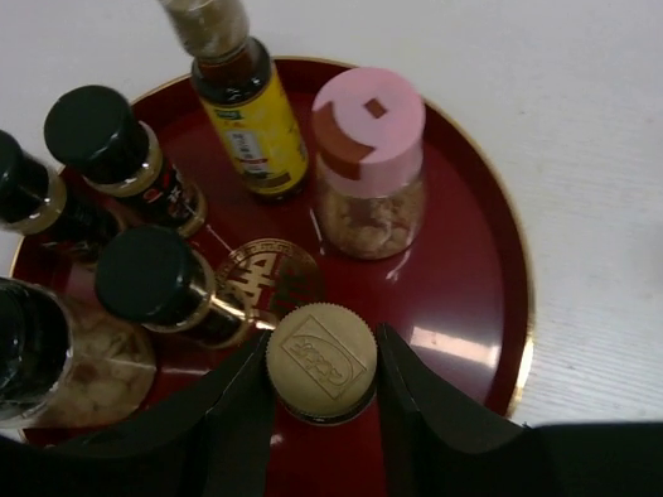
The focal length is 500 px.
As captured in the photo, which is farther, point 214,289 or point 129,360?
point 129,360

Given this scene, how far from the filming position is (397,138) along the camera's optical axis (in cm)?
20.2

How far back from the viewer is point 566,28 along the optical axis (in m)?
0.341

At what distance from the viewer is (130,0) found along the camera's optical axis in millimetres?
387

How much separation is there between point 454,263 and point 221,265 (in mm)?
142

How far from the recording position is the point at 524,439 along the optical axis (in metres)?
0.036

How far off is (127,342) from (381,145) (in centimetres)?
17.2

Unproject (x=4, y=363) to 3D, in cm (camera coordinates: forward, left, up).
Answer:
(18.7, 12.4, -4.4)

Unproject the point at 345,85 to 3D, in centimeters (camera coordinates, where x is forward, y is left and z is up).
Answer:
(21.2, -0.6, 6.9)

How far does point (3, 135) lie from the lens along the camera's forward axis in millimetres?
226

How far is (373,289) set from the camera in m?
0.294

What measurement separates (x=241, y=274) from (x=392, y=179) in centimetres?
12.9

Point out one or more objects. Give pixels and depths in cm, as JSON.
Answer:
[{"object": "red tray", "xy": [466, 284], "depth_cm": 28.9}, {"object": "gold-capped bottle", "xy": [322, 360], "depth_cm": 11.8}, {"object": "pink-capped jar", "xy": [368, 157], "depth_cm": 20.1}]

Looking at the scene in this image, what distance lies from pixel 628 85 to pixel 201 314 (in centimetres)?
30.5

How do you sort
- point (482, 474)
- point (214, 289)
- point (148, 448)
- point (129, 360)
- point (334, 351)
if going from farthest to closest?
point (129, 360) → point (214, 289) → point (334, 351) → point (148, 448) → point (482, 474)

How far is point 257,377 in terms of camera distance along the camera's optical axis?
116 millimetres

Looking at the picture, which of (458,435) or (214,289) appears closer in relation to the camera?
(458,435)

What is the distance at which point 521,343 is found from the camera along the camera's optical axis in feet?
0.847
